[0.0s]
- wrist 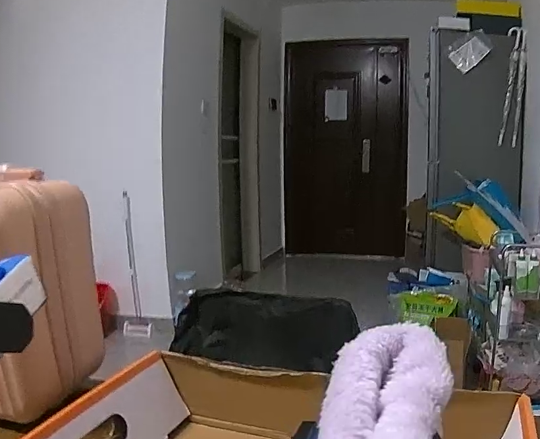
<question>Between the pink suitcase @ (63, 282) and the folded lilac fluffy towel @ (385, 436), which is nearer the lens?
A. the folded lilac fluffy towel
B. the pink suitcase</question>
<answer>A</answer>
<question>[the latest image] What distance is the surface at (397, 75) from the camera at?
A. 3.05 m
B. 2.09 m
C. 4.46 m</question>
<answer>C</answer>
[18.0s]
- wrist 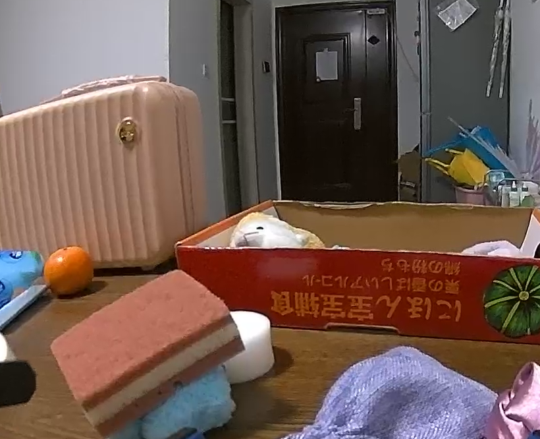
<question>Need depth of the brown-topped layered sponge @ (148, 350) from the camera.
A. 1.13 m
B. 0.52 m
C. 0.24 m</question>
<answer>C</answer>
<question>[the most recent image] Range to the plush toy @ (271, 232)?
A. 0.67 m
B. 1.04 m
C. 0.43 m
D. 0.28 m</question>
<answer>C</answer>
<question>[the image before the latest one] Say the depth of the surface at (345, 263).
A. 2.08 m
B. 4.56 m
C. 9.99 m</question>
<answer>B</answer>
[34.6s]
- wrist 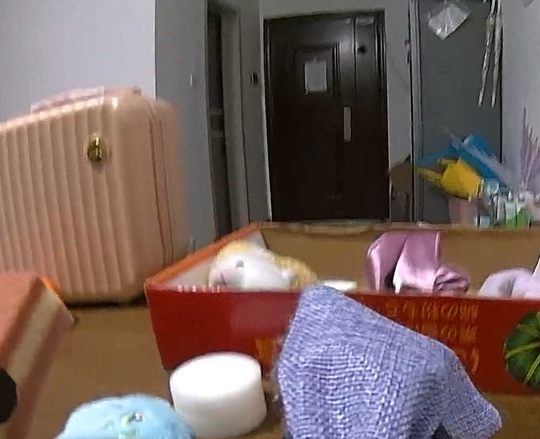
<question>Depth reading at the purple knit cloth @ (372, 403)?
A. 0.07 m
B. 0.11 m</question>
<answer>B</answer>
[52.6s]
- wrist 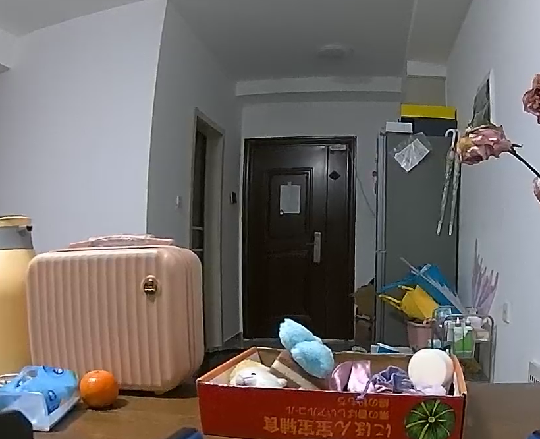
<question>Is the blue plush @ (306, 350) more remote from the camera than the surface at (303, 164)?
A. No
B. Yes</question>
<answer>A</answer>
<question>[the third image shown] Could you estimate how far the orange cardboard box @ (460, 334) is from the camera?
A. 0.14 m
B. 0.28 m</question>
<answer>B</answer>
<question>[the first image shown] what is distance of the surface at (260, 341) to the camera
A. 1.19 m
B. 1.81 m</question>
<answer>A</answer>
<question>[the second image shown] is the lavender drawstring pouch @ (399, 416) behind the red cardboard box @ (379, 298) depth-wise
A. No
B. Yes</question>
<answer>A</answer>
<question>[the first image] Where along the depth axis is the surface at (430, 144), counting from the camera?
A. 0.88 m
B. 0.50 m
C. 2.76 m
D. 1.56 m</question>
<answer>C</answer>
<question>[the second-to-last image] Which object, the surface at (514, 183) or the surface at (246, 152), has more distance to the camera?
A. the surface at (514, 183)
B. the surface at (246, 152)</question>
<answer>B</answer>
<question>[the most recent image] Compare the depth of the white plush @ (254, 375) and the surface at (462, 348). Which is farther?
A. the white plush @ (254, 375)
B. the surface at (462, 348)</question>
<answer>B</answer>
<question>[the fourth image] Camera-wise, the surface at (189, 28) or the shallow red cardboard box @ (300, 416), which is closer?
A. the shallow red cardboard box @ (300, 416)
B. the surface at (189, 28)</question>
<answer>A</answer>
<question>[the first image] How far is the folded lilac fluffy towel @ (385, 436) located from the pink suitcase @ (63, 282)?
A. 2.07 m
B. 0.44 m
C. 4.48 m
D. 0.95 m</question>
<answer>B</answer>
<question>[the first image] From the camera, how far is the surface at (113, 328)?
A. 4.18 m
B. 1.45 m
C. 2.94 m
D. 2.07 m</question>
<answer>C</answer>
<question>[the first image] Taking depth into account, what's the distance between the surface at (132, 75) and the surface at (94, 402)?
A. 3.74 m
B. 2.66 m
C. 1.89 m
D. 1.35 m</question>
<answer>B</answer>
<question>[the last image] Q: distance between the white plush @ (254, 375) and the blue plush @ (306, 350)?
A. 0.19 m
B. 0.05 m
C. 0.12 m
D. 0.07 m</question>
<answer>D</answer>
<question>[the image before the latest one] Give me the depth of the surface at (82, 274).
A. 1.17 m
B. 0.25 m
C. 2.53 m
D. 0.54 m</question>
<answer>D</answer>
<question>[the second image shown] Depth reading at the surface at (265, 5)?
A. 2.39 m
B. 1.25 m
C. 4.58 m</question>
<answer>C</answer>
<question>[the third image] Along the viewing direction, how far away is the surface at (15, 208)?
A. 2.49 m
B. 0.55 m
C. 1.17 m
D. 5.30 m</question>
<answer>B</answer>
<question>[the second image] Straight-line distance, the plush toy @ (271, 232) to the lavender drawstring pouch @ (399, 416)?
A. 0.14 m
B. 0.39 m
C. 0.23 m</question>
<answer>C</answer>
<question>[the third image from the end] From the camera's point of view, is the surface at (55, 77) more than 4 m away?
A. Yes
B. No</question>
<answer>B</answer>
